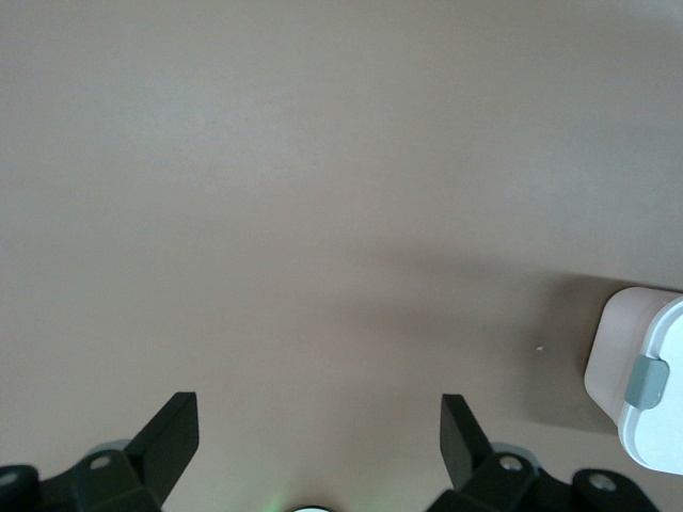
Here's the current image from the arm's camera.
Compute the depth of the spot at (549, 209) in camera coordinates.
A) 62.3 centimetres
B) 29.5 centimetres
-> A
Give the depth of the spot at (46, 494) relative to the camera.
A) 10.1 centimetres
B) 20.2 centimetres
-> A
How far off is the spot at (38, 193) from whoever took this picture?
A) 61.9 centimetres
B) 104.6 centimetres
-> A
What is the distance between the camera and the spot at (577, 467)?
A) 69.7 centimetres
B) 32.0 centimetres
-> A
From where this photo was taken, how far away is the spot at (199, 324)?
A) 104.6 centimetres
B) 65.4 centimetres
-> B
